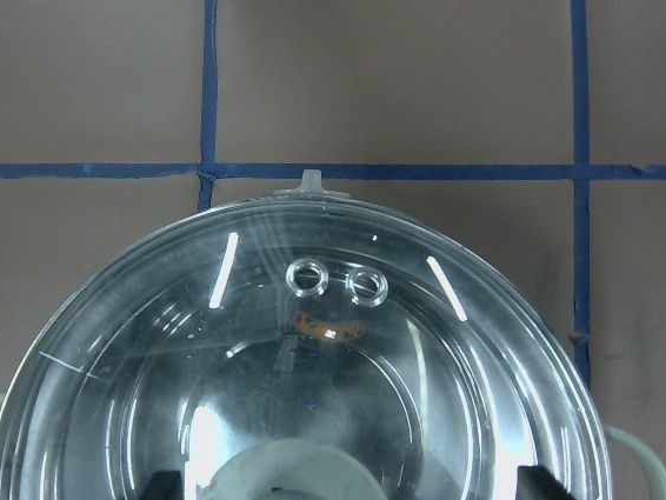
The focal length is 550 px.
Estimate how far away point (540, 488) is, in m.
0.13
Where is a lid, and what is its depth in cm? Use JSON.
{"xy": [233, 371], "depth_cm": 30.2}
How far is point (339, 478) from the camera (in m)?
0.18
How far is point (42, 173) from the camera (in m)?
0.36
